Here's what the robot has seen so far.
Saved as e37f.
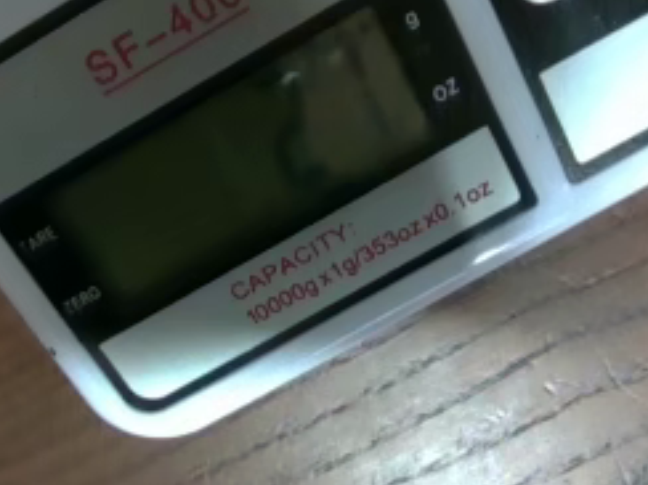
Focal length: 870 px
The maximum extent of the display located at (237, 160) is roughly 5.2 cm.
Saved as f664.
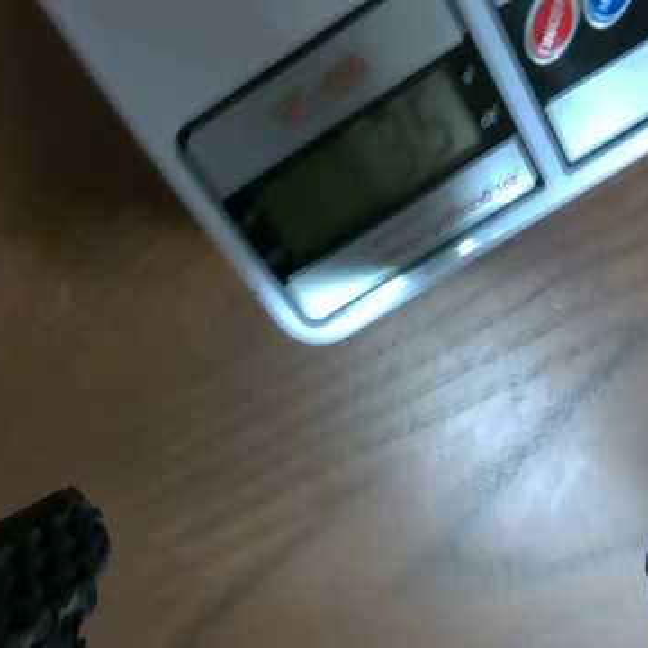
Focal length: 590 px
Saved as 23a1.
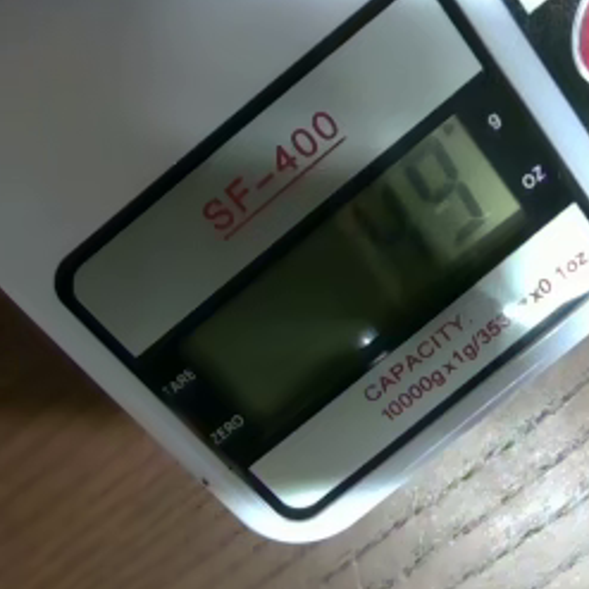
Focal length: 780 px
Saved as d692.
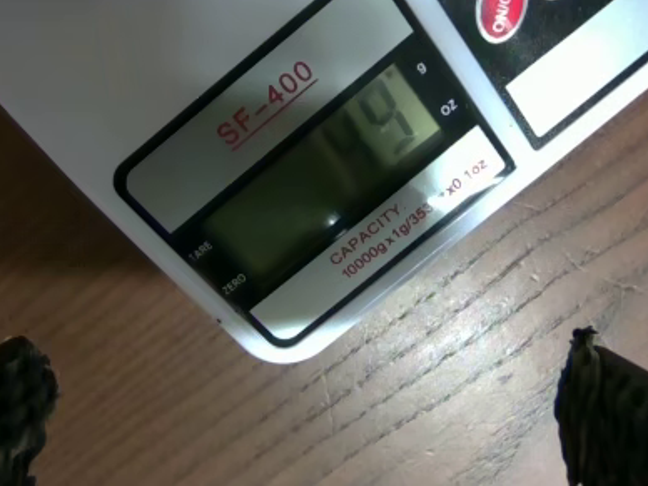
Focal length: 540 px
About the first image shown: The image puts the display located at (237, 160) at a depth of 11.9 cm.
